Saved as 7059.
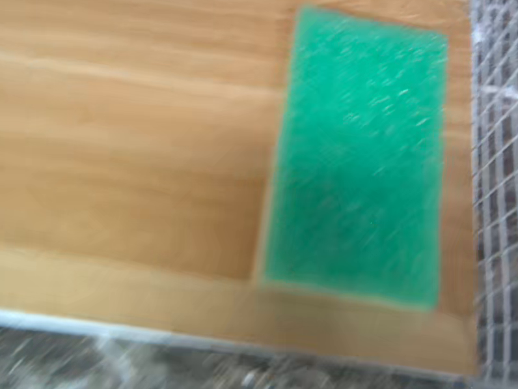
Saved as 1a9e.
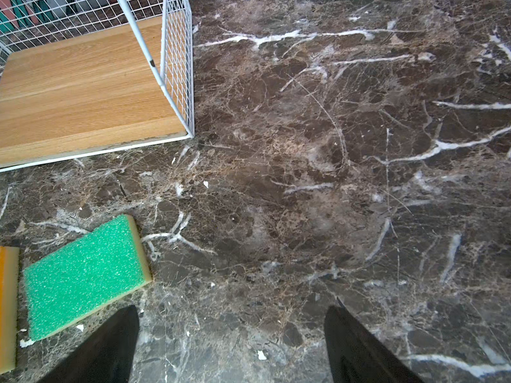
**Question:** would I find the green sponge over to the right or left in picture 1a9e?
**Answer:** left

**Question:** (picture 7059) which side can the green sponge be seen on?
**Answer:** right

